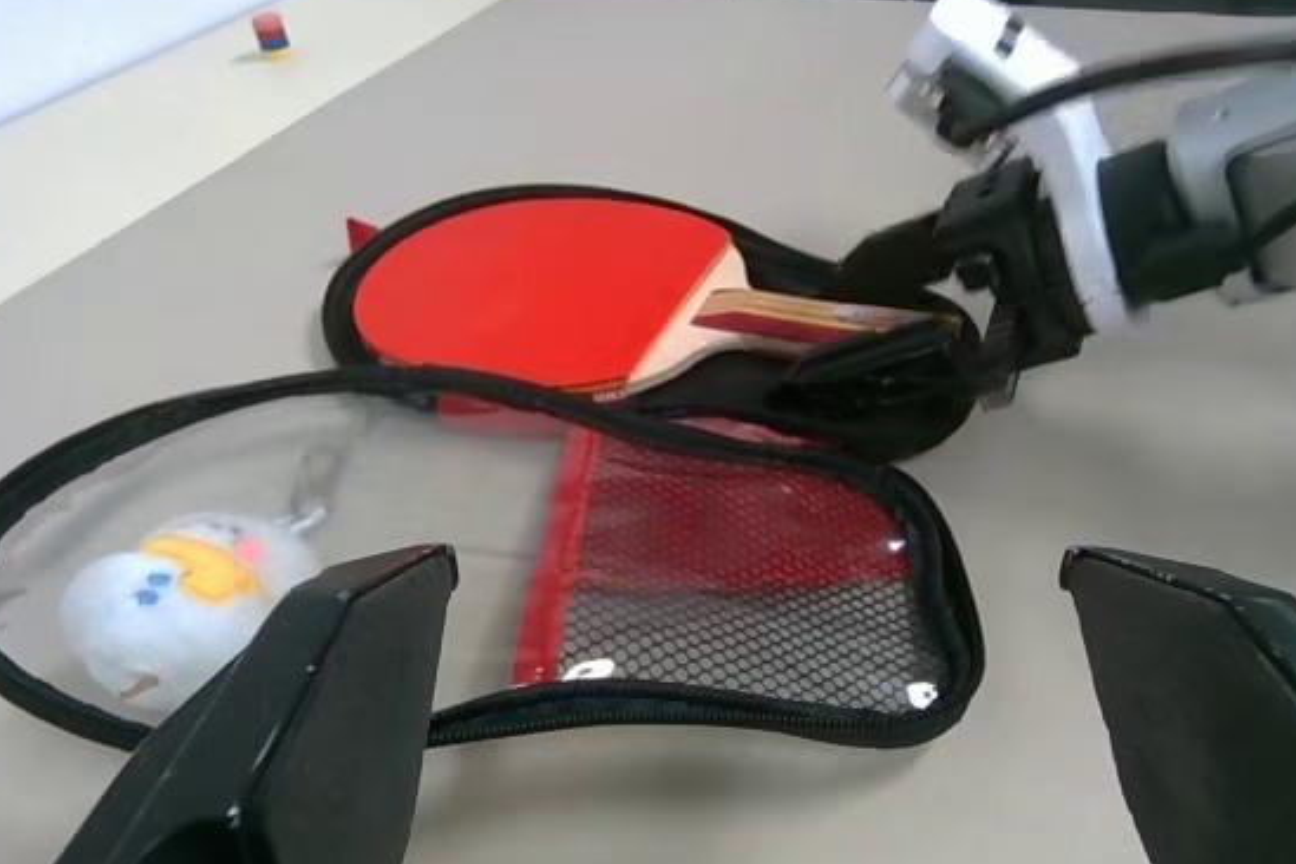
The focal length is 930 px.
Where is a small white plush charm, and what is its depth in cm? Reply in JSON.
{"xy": [164, 612], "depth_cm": 23.4}
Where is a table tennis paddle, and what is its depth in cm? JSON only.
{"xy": [600, 298], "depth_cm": 36.8}
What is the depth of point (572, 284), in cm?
37.6
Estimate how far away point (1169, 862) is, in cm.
8.1
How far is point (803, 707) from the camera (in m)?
0.22
